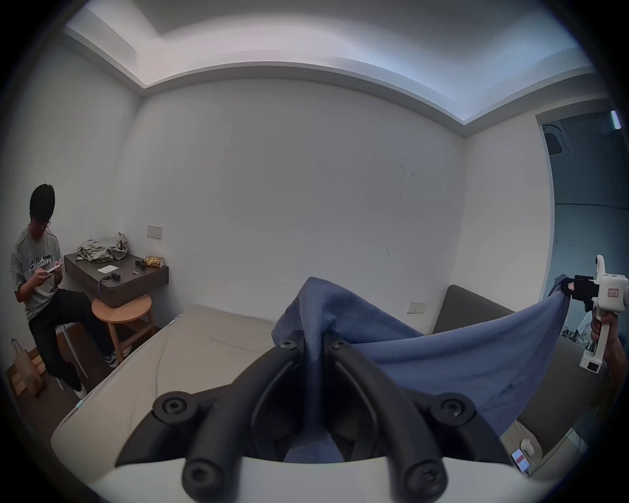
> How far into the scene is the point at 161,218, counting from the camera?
Around 110.9 cm
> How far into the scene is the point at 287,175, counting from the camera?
Around 113.3 cm
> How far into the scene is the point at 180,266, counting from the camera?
Around 116.8 cm
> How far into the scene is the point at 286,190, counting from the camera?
Around 114.5 cm
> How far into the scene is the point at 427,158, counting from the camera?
Around 115.4 cm
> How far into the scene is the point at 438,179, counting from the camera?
Around 118.0 cm
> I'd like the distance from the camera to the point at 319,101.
Around 106.0 cm
